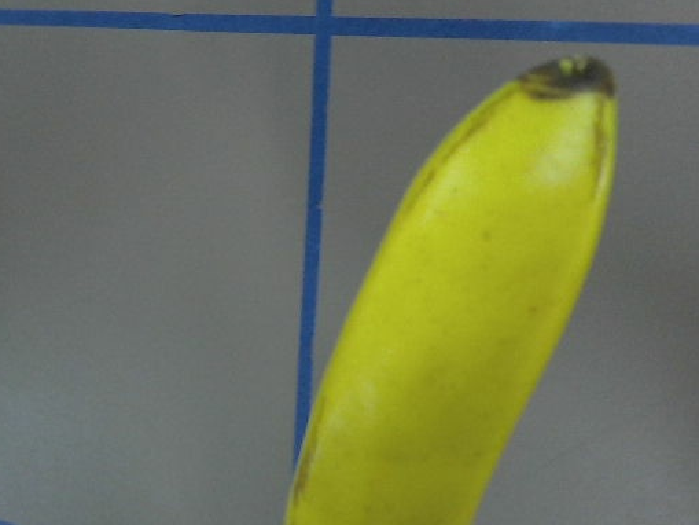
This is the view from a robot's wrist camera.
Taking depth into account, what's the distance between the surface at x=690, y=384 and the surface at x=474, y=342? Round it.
12 inches
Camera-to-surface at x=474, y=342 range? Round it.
4 inches
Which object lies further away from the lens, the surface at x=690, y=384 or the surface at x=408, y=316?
the surface at x=690, y=384
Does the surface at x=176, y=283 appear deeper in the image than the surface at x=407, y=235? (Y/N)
Y
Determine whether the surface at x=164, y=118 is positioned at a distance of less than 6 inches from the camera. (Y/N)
N
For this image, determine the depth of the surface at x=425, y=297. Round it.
4 inches
